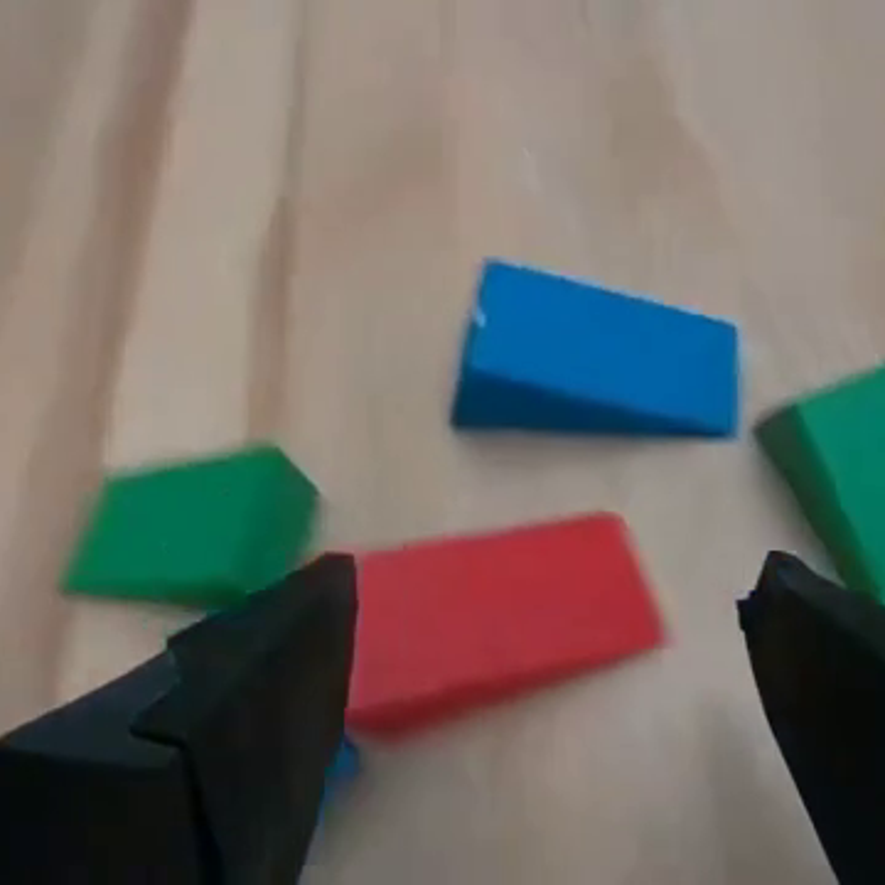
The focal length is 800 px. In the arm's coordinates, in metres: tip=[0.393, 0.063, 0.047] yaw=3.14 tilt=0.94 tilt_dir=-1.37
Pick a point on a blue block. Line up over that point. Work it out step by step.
Blue block: at (588, 360)
Spot straight below the gripper: (608, 675)
Error right in the picture ≈ 0.003 m
Error up in the picture ≈ 0.062 m
Picture right, in the arm's axes = (cos(yaw), sin(yaw)) = (cos(3.14), sin(3.14)) = (-1.000, 0.002)
Picture up, in the arm's axes = (-sin(yaw), cos(yaw)) = (-0.002, -1.000)
Move = error right * picture right + error up * picture up = 0.003 * (-1.000, 0.002) + 0.062 * (-0.002, -1.000) = (-0.003, -0.062) m
Goal = tip + move = (0.393, 0.063) + (-0.003, -0.062) = (0.390, 0.001) m
Distance to move = sqrt((-0.003)^2 + (-0.062)^2) = 0.062 m
Lined up before moving (within 0.02 m)? 0.062 >= 0.02, so no
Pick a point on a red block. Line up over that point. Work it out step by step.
Red block: at (500, 610)
Spot straight below the gripper: (608, 675)
Error right in the picture ≈ -0.017 m
Error up in the picture ≈ 0.009 m
Picture right, in the arm's axes = (cos(yaw), sin(yaw)) = (cos(3.14), sin(3.14)) = (-1.000, 0.002)
Picture up, in the arm's axes = (-sin(yaw), cos(yaw)) = (-0.002, -1.000)
Move = error right * picture right + error up * picture up = -0.017 * (-1.000, 0.002) + 0.009 * (-0.002, -1.000) = (0.017, -0.009) m
Goal = tip + move = (0.393, 0.063) + (0.017, -0.009) = (0.410, 0.054) m
Distance to move = sqrt(0.017^2 + (-0.009)^2) = 0.019 m
Lined up before moving (within 0.02 m)? 0.019 < 0.02, so yes
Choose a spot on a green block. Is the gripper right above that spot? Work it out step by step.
Green block: at (200, 524)
Spot straight below the gripper: (608, 675)
Error right in the picture ≈ -0.080 m
Error up in the picture ≈ 0.032 m
Picture right, in the arm's axes = (cos(yaw), sin(yaw)) = (cos(3.14), sin(3.14)) = (-1.000, 0.002)
Picture up, in the arm's axes = (-sin(yaw), cos(yaw)) = (-0.002, -1.000)
Move = error right * picture right + error up * picture up = -0.080 * (-1.000, 0.002) + 0.032 * (-0.002, -1.000) = (0.080, -0.032) m
Goal = tip + move = (0.393, 0.063) + (0.080, -0.032) = (0.473, 0.031) m
Distance to move = sqrt(0.080^2 + (-0.032)^2) = 0.086 m
Lined up (within 0.02 m)? 0.086 >= 0.02, so no
